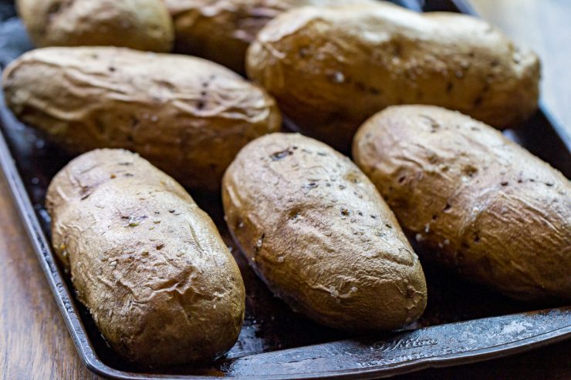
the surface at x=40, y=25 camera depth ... 53.6 centimetres
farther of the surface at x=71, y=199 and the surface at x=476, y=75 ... the surface at x=476, y=75
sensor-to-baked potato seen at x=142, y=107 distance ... 48.9 centimetres
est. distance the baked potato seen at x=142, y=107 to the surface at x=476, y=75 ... 15.4 centimetres
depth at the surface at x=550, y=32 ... 67.4 centimetres
